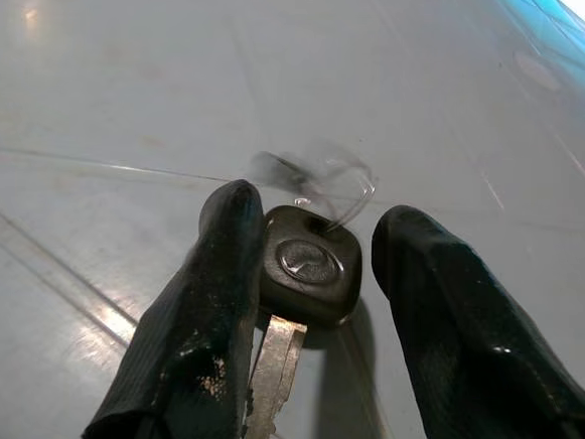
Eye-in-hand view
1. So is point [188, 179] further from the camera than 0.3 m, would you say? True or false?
false
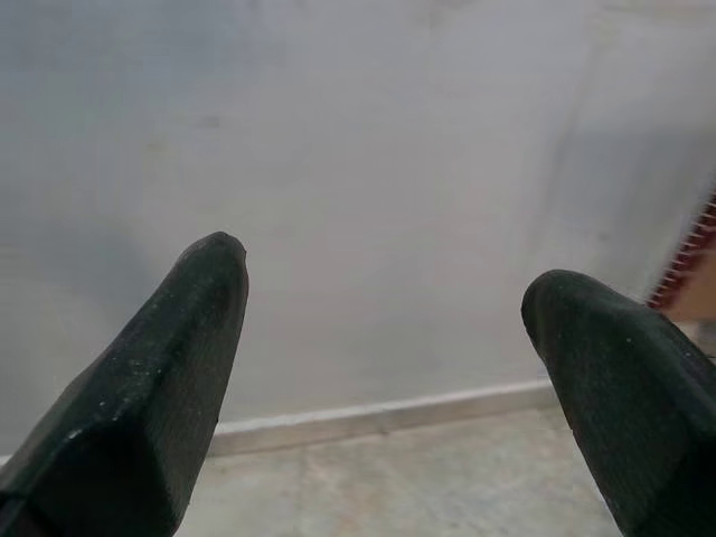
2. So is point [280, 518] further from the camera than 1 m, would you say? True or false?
false
